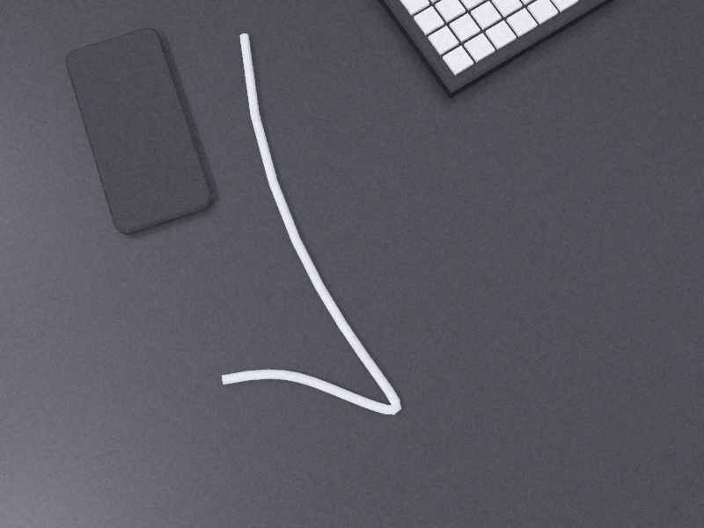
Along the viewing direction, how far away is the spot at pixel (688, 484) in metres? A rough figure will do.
around 0.57 m
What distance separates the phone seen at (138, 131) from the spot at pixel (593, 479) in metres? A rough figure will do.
around 0.40 m
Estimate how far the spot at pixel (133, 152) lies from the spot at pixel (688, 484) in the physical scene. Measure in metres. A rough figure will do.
around 0.44 m
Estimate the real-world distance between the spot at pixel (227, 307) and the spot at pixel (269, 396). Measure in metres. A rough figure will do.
around 0.07 m
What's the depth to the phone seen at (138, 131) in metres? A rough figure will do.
around 0.62 m
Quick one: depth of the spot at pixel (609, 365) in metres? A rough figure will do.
around 0.59 m
